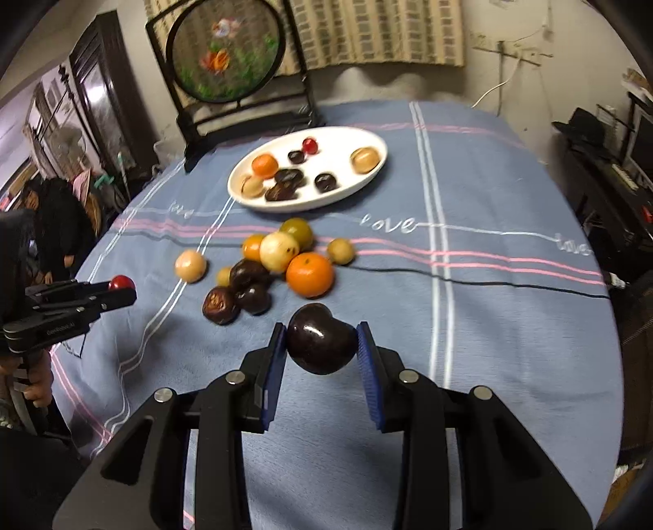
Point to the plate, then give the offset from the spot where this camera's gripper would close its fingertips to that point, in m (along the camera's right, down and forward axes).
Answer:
(367, 179), offset (0.055, -0.147, 0.173)

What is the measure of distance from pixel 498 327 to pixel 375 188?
239 mm

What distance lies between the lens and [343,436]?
0.501 feet

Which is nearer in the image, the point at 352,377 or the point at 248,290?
the point at 352,377

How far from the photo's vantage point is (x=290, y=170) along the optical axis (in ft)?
1.17

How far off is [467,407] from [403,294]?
16.3 cm

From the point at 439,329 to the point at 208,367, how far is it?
21.4cm

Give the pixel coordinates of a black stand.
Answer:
[228,53]

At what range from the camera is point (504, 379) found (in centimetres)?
14.4

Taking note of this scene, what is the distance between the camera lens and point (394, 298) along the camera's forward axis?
0.22m

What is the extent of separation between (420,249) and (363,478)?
0.22 metres

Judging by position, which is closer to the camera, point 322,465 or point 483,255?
point 322,465

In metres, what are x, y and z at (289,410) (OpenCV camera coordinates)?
(-0.027, 0.113, 0.173)

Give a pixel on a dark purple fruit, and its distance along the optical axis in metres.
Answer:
[320, 338], 0.108 metres

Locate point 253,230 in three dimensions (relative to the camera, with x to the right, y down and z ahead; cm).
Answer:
(-9.5, -4.8, 32.9)

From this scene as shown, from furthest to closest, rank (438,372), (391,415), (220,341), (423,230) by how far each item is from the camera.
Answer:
(423,230) > (220,341) > (438,372) > (391,415)

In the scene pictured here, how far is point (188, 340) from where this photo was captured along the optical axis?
0.23 m

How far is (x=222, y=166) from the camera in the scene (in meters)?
0.49

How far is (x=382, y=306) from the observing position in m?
0.22

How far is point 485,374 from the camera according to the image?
0.500 feet
